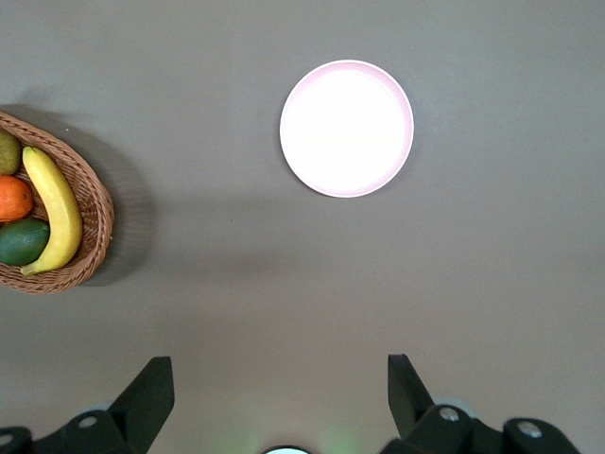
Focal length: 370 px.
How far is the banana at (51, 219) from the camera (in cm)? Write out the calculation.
Physical span ≈ 16.7 cm
Edges: (51, 270), (52, 160)
Span in the image = √((52 - 51)² + (270 - 160)²) = 110 px
Depth = focal length · physical span / span in the image = 370 · 16.7 / 110 = 56.2 cm
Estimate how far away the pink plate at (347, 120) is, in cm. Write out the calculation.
Physical span ≈ 19.7 cm
Edges: (298, 177), (395, 80)
Span in the image = √((395 - 298)² + (177 - 80)²) = 137 px
Depth = focal length · physical span / span in the image = 370 · 19.7 / 137 = 53.2 cm
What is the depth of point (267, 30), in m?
0.53
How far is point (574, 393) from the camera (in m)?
0.65
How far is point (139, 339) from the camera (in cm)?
63.7
